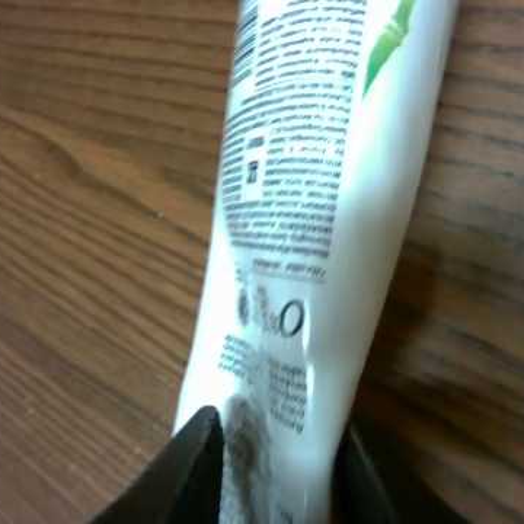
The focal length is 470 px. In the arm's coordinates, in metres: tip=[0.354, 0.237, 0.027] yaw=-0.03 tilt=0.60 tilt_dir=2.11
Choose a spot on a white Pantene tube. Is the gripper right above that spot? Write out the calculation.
White Pantene tube: at (336, 58)
Where the gripper would land: (275, 433)
Gap right in the picture ≈ 0.013 m
Gap up in the picture ≈ 0.075 m
Picture right, in the arm's axes = (cos(yaw), sin(yaw)) = (cos(-0.03), sin(-0.03)) = (1.000, -0.030)
Picture up, in the arm's axes = (-sin(yaw), cos(yaw)) = (0.030, 1.000)
Move = gap right × picture right + gap up × picture up = 0.013 × (1.000, -0.030) + 0.075 × (0.030, 1.000) = (0.015, 0.075) m
Goal = tip + move = (0.354, 0.237) + (0.015, 0.075) = (0.369, 0.312) m
Distance to move = √(0.015² + 0.075²) = 0.076 m
Lined up (within 0.02 m)? 0.076 ≥ 0.02, so no
